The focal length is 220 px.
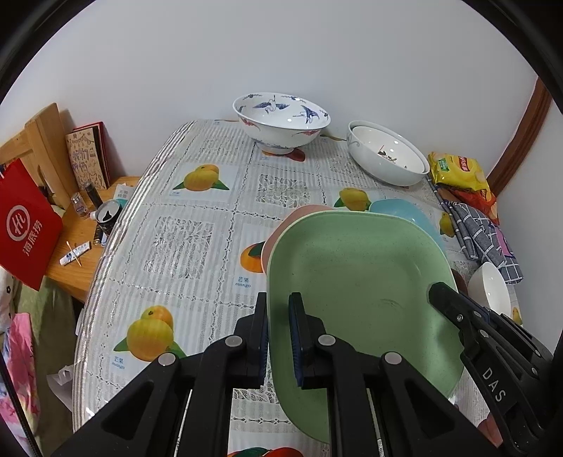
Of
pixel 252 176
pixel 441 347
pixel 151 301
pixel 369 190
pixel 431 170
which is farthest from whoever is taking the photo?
pixel 431 170

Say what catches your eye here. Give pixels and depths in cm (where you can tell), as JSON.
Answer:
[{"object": "pink plate", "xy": [284, 226]}, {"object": "red bag", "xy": [25, 221]}, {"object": "blue plate", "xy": [398, 207], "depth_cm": 32.9}, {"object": "large green plate", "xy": [359, 285], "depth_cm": 14.5}, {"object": "blue-patterned bowl", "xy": [282, 121], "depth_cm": 41.5}]

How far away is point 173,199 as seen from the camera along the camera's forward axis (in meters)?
0.286

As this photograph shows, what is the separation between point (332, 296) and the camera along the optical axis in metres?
0.140

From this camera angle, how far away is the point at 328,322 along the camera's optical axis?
132mm

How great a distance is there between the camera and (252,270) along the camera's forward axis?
24.8cm

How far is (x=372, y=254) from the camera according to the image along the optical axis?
0.513 ft

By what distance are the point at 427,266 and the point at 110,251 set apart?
35.3 centimetres

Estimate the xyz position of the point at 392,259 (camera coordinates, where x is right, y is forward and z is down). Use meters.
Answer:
(0.091, 0.156, 0.012)

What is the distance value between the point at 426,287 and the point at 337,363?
12.4 cm

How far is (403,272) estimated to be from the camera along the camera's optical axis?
15.2 centimetres

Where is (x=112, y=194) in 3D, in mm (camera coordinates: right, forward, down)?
(-494, 495, -148)

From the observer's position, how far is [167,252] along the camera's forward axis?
0.241m

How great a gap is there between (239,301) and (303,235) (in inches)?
4.73

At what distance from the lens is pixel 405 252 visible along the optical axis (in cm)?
15.4

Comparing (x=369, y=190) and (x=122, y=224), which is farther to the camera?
(x=369, y=190)

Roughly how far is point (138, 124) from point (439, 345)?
704 millimetres

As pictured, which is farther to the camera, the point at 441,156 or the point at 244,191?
the point at 441,156
